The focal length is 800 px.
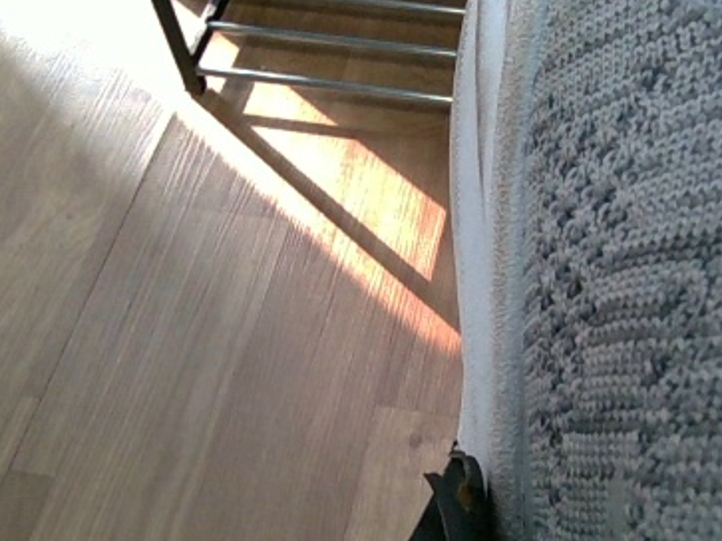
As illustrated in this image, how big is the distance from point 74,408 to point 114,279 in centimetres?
10.9

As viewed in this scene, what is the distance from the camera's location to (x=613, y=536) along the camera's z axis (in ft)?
0.228

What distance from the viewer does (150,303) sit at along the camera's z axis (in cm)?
63.0

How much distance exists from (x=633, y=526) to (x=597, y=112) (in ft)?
0.139

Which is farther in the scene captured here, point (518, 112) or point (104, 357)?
point (104, 357)

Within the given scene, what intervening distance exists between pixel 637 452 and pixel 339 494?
0.487 m

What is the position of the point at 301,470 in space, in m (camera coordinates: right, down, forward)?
(-0.041, 0.138, 0.547)

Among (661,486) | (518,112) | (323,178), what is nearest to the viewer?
(661,486)

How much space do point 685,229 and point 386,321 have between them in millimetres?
533

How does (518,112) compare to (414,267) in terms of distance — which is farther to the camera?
(414,267)

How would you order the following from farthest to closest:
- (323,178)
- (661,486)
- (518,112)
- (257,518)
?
(323,178) > (257,518) > (518,112) > (661,486)

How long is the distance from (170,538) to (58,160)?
0.355 meters

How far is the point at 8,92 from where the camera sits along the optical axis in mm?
768

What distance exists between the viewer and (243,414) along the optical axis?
1.881 ft

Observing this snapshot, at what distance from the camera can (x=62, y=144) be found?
2.381ft

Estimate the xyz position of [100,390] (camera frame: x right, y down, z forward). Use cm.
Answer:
(-19.0, 8.9, 59.6)

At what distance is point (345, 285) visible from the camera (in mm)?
620

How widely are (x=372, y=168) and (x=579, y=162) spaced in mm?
599

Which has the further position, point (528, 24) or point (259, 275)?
point (259, 275)

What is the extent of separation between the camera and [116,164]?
707 mm

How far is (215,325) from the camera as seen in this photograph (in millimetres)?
614

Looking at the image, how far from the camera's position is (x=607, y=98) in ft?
0.269

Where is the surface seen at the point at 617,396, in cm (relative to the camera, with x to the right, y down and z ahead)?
(2.4, 1.2, 7.1)
